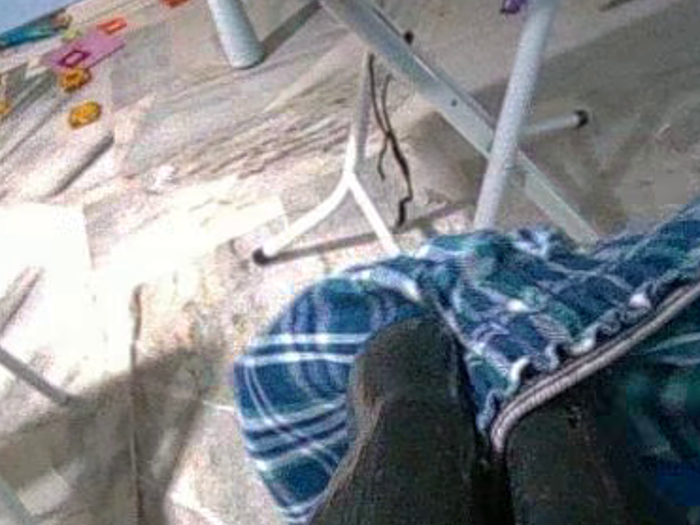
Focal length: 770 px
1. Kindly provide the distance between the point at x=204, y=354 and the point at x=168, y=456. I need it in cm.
Around 17.2 cm.
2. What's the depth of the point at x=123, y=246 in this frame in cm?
Around 143.3 cm.
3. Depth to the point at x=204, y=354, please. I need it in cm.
Around 116.2 cm.
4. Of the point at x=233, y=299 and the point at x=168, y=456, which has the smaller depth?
The point at x=168, y=456.
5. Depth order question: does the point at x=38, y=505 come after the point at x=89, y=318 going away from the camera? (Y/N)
N.
